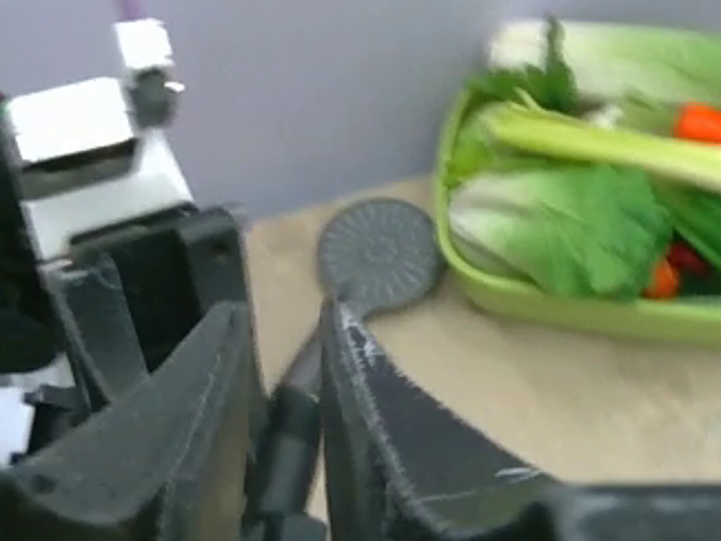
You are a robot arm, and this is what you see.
<question>What's the distance to the surface at (67, 300) from the camera position?</question>
<answer>30 cm.</answer>
<question>What's the distance to the surface at (646, 371) from the camera position?</question>
<answer>77 cm.</answer>
<question>What's the distance to the surface at (356, 260) from the camera position?</question>
<answer>81 cm.</answer>
<question>What's the distance to the surface at (433, 260) from the camera position?</question>
<answer>81 cm.</answer>
